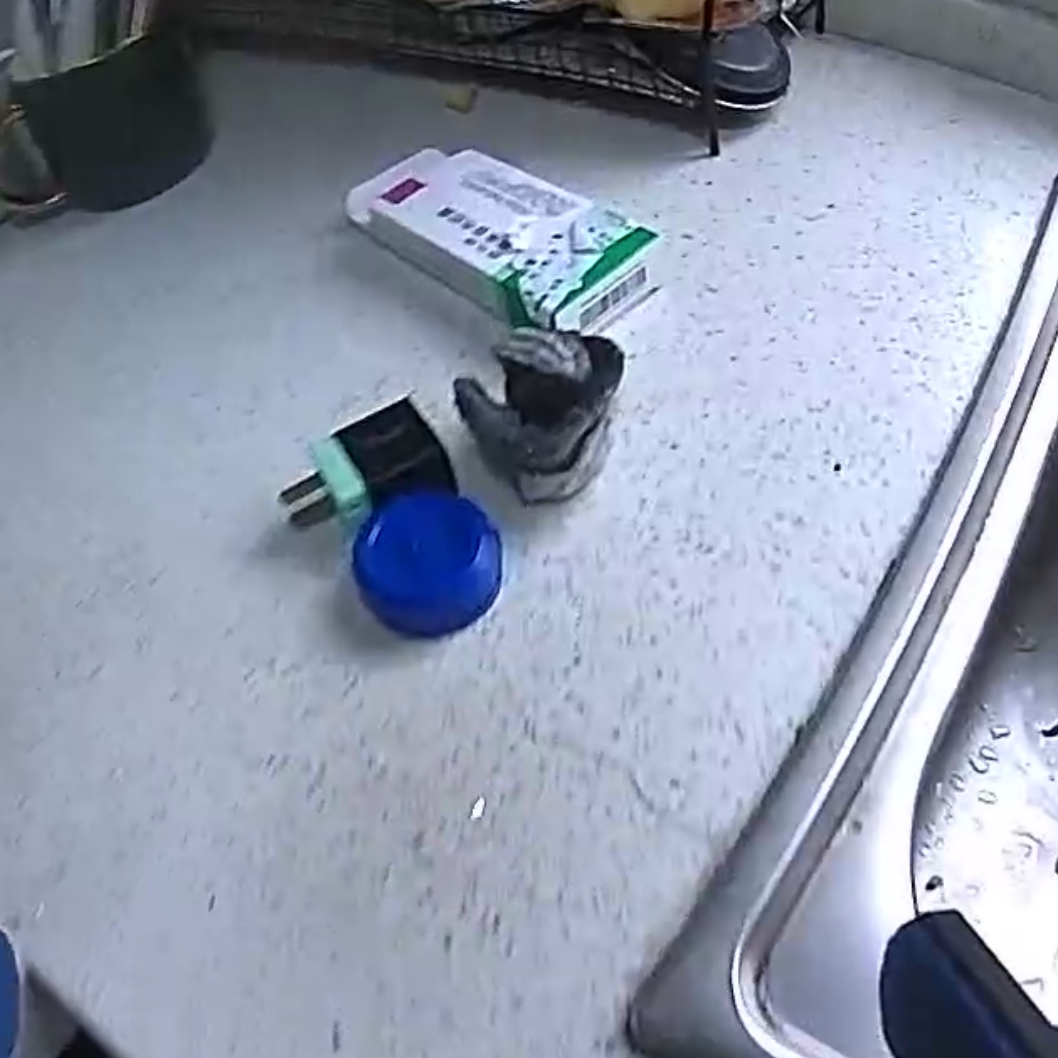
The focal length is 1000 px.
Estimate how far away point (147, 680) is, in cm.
31.3
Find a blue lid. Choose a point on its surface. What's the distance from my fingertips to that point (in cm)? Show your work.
Where the fingertips would meet: at (467, 864), depth ~ 12.9 cm
Blue lid: at (423, 559), depth ~ 29.5 cm
Ahead = object depth - fingertip depth = 29.5 - 12.9 = 16.6 cm
Right of the fingertips ~ -1.2 cm
Down from the fingertips ~ -4.5 cm
Total distance = sqrt(ahead**2 + right**2 + down**2) = sqrt(16.6**2 + (-1.2)**2 + (-4.5)**2) = 17.2 cm
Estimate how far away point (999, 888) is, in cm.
39.0
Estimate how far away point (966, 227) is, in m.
0.357
